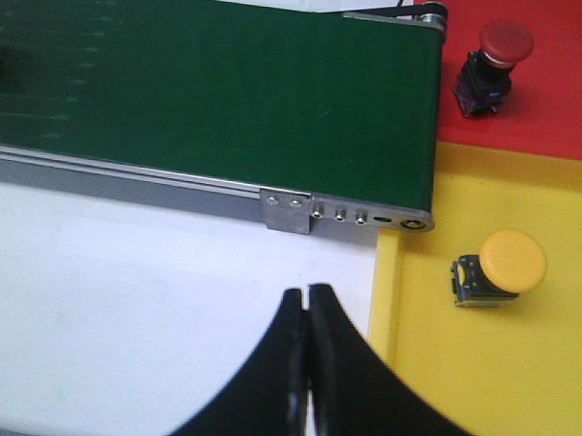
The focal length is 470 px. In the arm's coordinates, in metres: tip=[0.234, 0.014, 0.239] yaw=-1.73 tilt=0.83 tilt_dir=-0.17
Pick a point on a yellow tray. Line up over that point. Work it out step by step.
Yellow tray: at (524, 368)
Spot straight below the gripper: (312, 396)
Error right in the picture ≈ 0.145 m
Error up in the picture ≈ 0.015 m
Picture right, in the arm's axes = (cos(yaw), sin(yaw)) = (cos(-1.73), sin(-1.73)) = (-0.159, -0.987)
Picture up, in the arm's axes = (-sin(yaw), cos(yaw)) = (0.987, -0.159)
Move = error right · picture right + error up · picture up = 0.145 · (-0.159, -0.987) + 0.015 · (0.987, -0.159) = (-0.008, -0.145) m
Goal = tip + move = (0.234, 0.014) + (-0.008, -0.145) = (0.226, -0.131) m
Length of the move = √((-0.008)² + (-0.145)²) = 0.145 m
Lined up to begin with (within 0.02 m)? 0.145 ≥ 0.02, so no
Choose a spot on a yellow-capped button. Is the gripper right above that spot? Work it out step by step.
Yellow-capped button: at (512, 259)
Spot straight below the gripper: (312, 396)
Error right in the picture ≈ 0.117 m
Error up in the picture ≈ 0.065 m
Picture right, in the arm's axes = (cos(yaw), sin(yaw)) = (cos(-1.73), sin(-1.73)) = (-0.159, -0.987)
Picture up, in the arm's axes = (-sin(yaw), cos(yaw)) = (0.987, -0.159)
Move = error right · picture right + error up · picture up = 0.117 · (-0.159, -0.987) + 0.065 · (0.987, -0.159) = (0.046, -0.126) m
Goal = tip + move = (0.234, 0.014) + (0.046, -0.126) = (0.280, -0.112) m
Length of the move = √(0.046² + (-0.126)²) = 0.134 m
Lined up (within 0.02 m)? 0.134 ≥ 0.02, so no
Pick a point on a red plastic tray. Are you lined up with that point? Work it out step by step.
Red plastic tray: at (557, 112)
Spot straight below the gripper: (312, 396)
Error right in the picture ≈ 0.215 m
Error up in the picture ≈ 0.220 m
Picture right, in the arm's axes = (cos(yaw), sin(yaw)) = (cos(-1.73), sin(-1.73)) = (-0.159, -0.987)
Picture up, in the arm's axes = (-sin(yaw), cos(yaw)) = (0.987, -0.159)
Move = error right · picture right + error up · picture up = 0.215 · (-0.159, -0.987) + 0.220 · (0.987, -0.159) = (0.183, -0.247) m
Goal = tip + move = (0.234, 0.014) + (0.183, -0.247) = (0.417, -0.233) m
Length of the move = √(0.183² + (-0.247)²) = 0.307 m
Lined up (within 0.02 m)? 0.307 ≥ 0.02, so no
